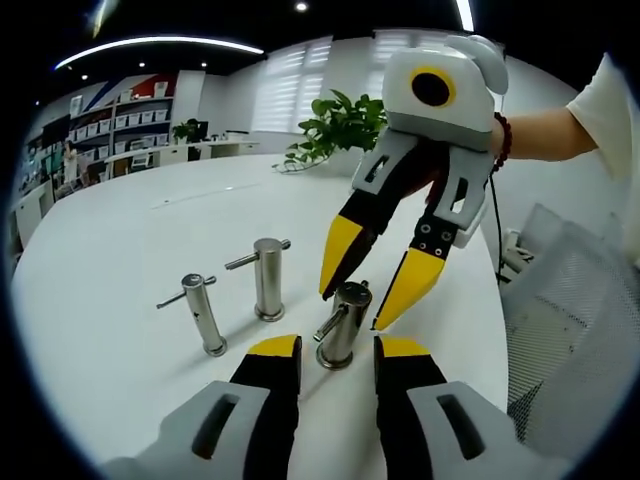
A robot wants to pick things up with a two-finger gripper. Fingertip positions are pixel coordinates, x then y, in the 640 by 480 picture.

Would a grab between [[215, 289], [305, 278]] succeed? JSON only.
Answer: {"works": false, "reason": "blocked"}

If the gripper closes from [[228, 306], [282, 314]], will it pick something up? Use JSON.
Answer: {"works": false, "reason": "slips"}

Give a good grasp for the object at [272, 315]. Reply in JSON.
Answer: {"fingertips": [[236, 271], [298, 294]]}

